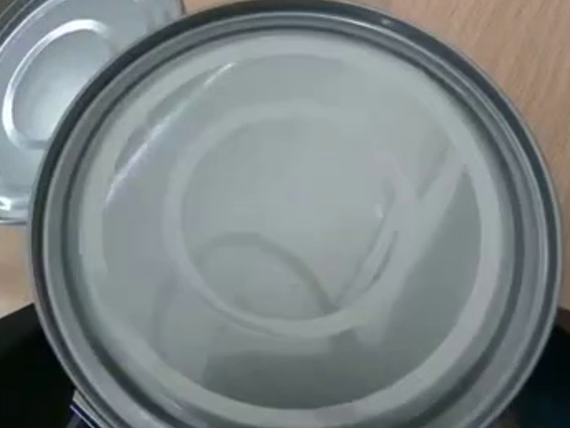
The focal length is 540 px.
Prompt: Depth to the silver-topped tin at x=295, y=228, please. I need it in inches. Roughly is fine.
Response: Approximately 3 in.

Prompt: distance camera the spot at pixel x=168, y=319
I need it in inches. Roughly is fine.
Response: Approximately 3 in.

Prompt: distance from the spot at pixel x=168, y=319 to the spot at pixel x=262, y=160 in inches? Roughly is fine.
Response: Approximately 1 in.

